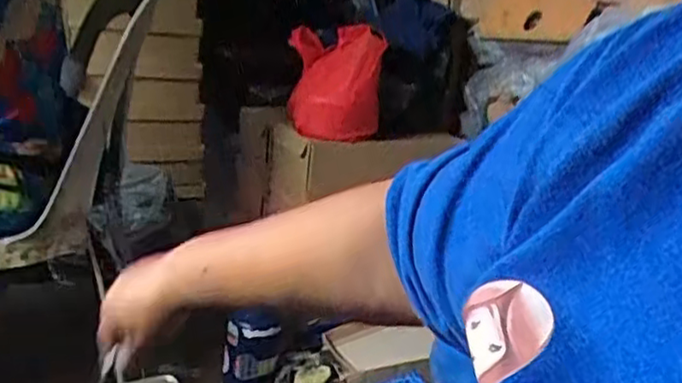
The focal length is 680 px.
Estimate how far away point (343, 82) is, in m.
1.045
